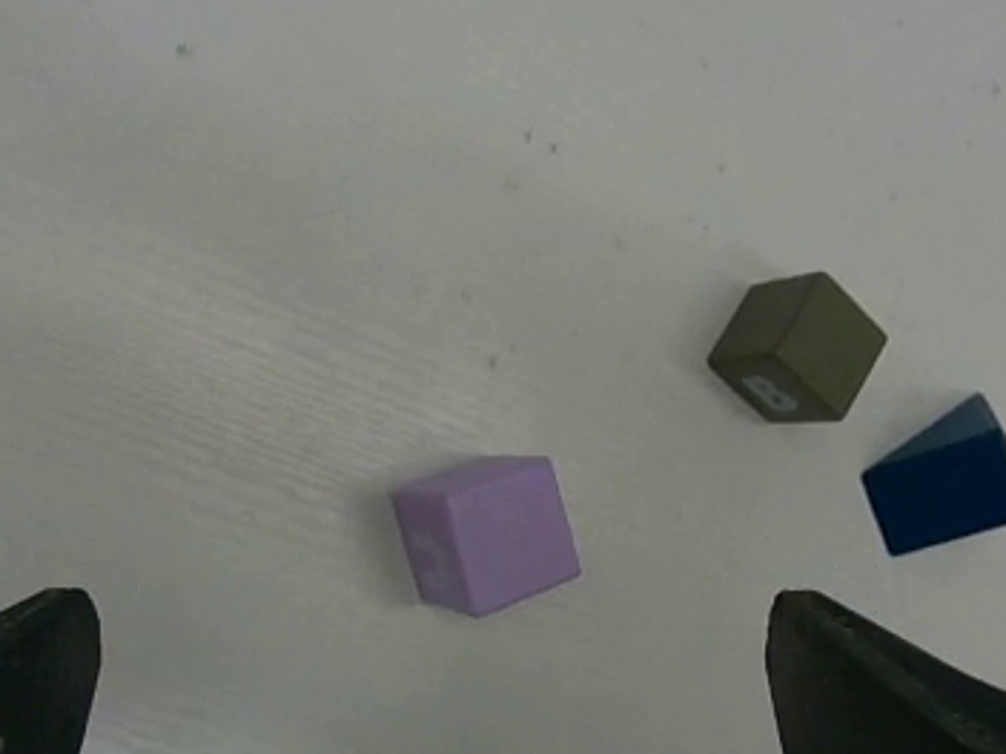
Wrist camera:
Operator: quick one: in the image, would the blue roof-shaped block @ (950,477) go down or up to get to the olive cube @ (801,348)?
Robot: up
Operator: Does the width of the olive cube @ (801,348) fall short of 0.95 inches?
Robot: No
Operator: In the picture, would the olive cube @ (801,348) be moved right or left to get to the purple cube @ (485,531)?
Robot: left
